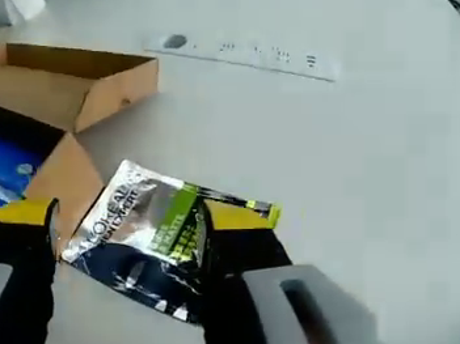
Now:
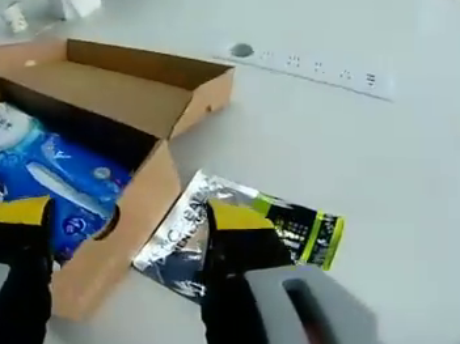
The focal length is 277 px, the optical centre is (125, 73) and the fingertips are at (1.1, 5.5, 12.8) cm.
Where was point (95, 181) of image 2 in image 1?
[18, 177]
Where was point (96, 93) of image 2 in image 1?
[21, 93]
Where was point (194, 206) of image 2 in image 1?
[118, 198]
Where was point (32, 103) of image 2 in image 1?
out of view
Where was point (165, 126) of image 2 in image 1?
[70, 119]
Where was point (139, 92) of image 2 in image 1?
[55, 88]
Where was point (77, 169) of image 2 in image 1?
[5, 167]
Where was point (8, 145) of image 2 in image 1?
out of view
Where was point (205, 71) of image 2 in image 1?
[125, 64]
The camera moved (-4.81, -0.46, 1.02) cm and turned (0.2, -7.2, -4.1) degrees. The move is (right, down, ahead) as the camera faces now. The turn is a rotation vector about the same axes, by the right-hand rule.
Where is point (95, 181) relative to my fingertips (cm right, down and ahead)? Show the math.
Match in image 1: (18, 177)
Lens distortion: too large to triangulate
Estimated depth ≈ 22.2 cm
Right of the camera ≈ -2.6 cm
Down from the camera ≈ 9.2 cm
From the fingertips = (right, down, depth) - fingertips = (-2.6, 9.2, 22.2) - (1.1, 5.5, 12.8) = (-3.7, 3.7, 9.4) cm
Would the fingertips close on that exact spot? no
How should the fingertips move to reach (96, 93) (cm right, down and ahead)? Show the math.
Match in image 1: (21, 93)
Lens distortion: too large to triangulate
Estimated depth ≈ 30.6 cm
Right of the camera = (x - centre x) × depth / focal length = (96 - 125) × 30.6 / 277 = -3.2 cm
Down from the camera = (y - centre y) × depth / focal length = (93 - 73) × 30.6 / 277 = 2.2 cm
From the fingertips = (right, down, depth) - fingertips = (-3.2, 2.2, 30.6) - (1.1, 5.5, 12.8) = (-4.3, -3.3, 17.8) cm
Would the fingertips close on that exact spot? no
